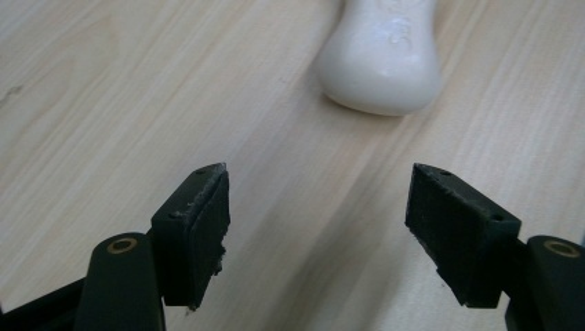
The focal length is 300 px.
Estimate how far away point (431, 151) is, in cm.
14.0
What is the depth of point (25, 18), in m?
0.167
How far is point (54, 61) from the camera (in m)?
0.159
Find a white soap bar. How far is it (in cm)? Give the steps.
Location: (377, 65)
Edges: (318, 57), (436, 57)
Size in pixels = 436 - 318 = 118 px
True size ≈ 4.9 cm
Depth = focal length · true size / size in pixels = 300 · 4.9 / 118 = 12.5 cm
